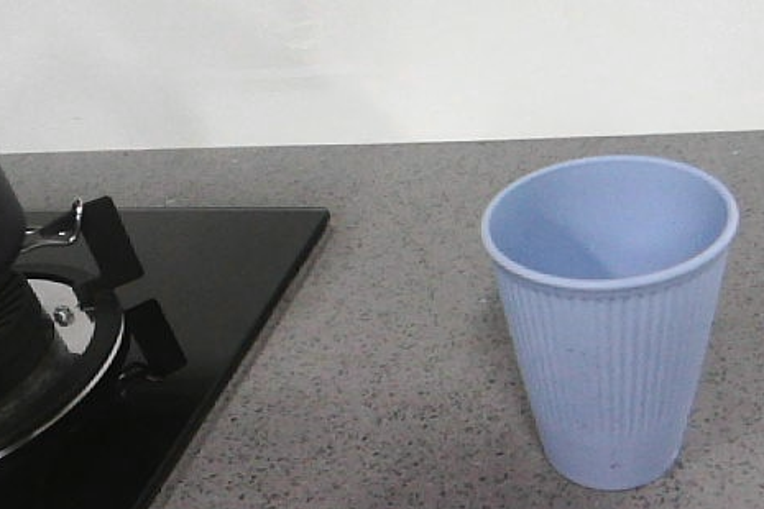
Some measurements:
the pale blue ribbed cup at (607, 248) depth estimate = 30.6 centimetres.
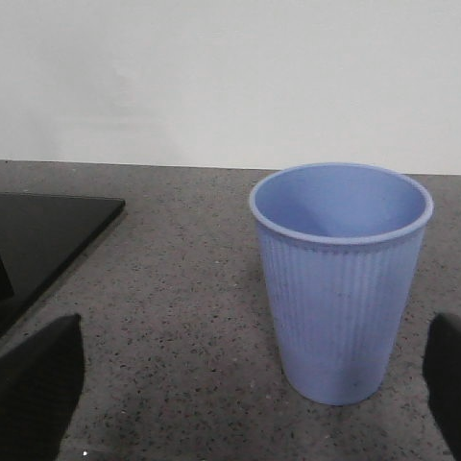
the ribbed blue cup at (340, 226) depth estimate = 25.1 centimetres.
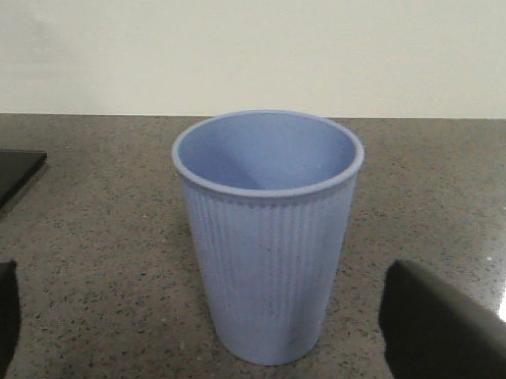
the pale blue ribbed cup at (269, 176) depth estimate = 25.3 centimetres.
